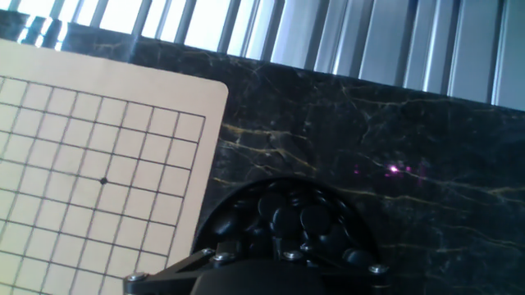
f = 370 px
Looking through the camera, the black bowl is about 0.265m away.
